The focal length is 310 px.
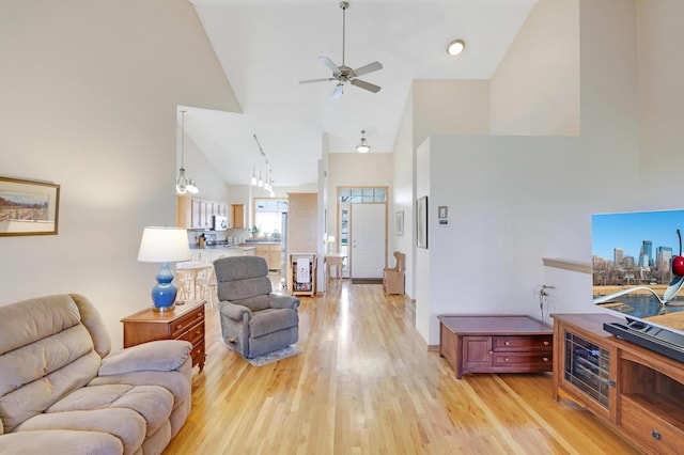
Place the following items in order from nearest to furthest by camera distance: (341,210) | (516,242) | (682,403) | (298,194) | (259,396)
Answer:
(682,403)
(259,396)
(516,242)
(298,194)
(341,210)

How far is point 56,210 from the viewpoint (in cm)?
241

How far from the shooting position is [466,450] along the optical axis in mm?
2047

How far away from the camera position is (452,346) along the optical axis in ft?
10.3

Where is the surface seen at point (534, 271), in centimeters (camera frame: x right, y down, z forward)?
(220, 51, 358)

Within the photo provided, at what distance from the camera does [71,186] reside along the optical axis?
2533 millimetres

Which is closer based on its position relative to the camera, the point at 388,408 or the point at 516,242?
the point at 388,408

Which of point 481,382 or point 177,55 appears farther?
point 177,55

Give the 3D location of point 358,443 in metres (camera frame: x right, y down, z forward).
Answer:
(0.11, 1.45, 2.10)

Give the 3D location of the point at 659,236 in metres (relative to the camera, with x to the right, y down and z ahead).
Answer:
(1.98, 0.06, 1.95)

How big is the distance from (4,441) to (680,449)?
3.31 m

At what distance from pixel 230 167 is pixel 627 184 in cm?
786

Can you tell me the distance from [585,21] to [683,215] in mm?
3084

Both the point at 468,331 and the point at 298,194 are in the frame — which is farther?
the point at 298,194

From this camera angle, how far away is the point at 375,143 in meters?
7.52

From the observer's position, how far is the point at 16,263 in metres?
2.13

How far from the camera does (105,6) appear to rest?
2.73m

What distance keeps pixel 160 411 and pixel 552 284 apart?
3778 mm

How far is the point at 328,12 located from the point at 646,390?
199 inches

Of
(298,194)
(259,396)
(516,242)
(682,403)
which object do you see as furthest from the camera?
(298,194)

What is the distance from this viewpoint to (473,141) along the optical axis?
3600 mm

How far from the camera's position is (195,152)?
7152 millimetres

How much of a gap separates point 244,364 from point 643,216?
355 centimetres
